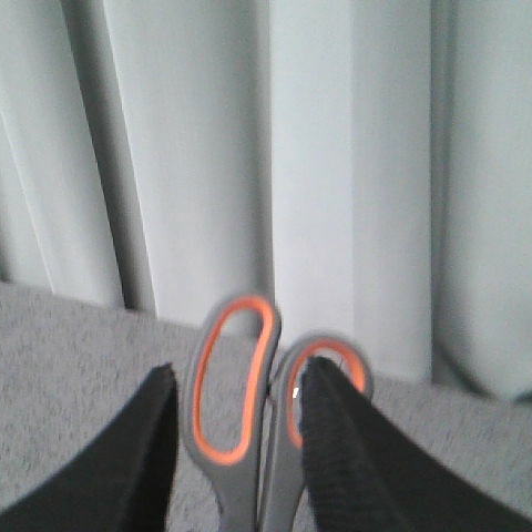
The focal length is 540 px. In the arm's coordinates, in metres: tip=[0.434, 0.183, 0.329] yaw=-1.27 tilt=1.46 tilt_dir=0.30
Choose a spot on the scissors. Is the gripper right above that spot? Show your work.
Scissors: at (231, 470)
Spot straight below the gripper: below the image
Offset right in the image ≈ -0.011 m
Offset up in the image ≈ 0.059 m
Image right, in the arm's axes = (cos(yaw), sin(yaw)) = (cos(-1.27), sin(-1.27)) = (0.296, -0.955)
Image up, in the arm's axes = (-sin(yaw), cos(yaw)) = (0.955, 0.296)
Move = offset right × image right + offset up × image up = -0.011 × (0.296, -0.955) + 0.059 × (0.955, 0.296) = (0.053, 0.028) m
Goal = tip + move = (0.434, 0.183) + (0.053, 0.028) = (0.487, 0.211) m
Length of the move = √(0.053² + 0.028²) = 0.060 m
Lined up (within 0.02 m)? 0.060 ≥ 0.02, so no
